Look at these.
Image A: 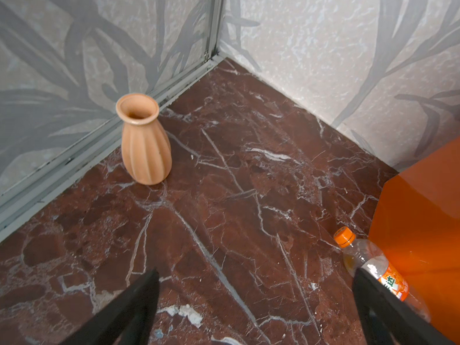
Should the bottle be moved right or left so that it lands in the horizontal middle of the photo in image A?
left

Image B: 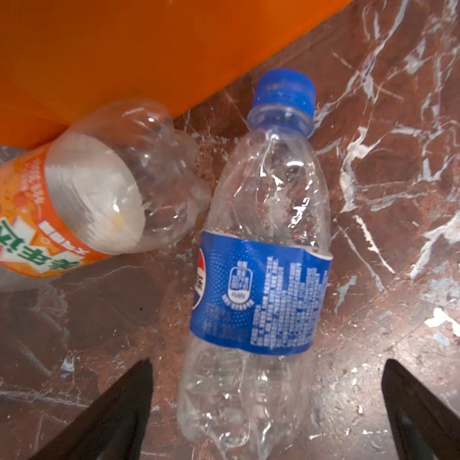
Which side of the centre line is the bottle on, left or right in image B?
left

